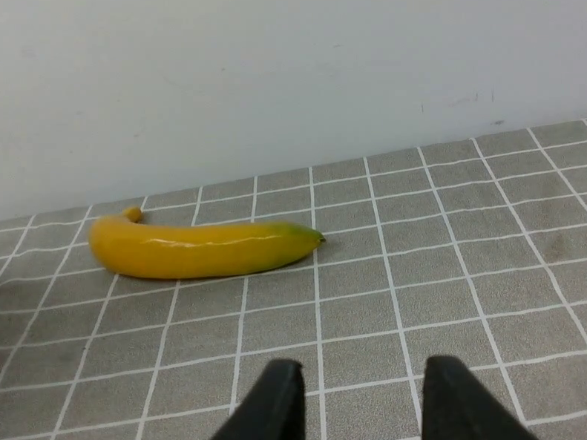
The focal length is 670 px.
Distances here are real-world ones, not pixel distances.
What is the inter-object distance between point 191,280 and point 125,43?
19.9 cm

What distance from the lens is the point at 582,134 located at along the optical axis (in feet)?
1.789

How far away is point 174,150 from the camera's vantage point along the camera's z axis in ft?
1.926

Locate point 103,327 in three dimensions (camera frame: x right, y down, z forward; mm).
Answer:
(-122, 70, 444)

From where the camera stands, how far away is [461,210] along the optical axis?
1.572 feet

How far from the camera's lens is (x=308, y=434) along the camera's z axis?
33.2 centimetres

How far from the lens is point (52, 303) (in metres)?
0.480

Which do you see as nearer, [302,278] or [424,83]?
[302,278]

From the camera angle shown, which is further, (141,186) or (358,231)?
(141,186)

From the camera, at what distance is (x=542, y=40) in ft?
1.746

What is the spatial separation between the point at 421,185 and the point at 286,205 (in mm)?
108

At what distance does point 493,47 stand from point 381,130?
0.113 meters

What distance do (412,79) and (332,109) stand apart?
70mm

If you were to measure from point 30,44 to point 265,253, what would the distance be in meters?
0.255

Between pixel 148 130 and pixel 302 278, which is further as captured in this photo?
pixel 148 130

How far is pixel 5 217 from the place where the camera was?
0.622 meters

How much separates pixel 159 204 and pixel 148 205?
10mm

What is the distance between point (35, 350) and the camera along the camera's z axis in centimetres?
43.7

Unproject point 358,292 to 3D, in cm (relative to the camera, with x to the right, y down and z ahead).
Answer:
(4.1, 4.6, 42.1)

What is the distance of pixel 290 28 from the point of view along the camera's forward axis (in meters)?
0.527

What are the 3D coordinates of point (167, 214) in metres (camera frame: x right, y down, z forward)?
(-0.104, -0.004, 0.563)
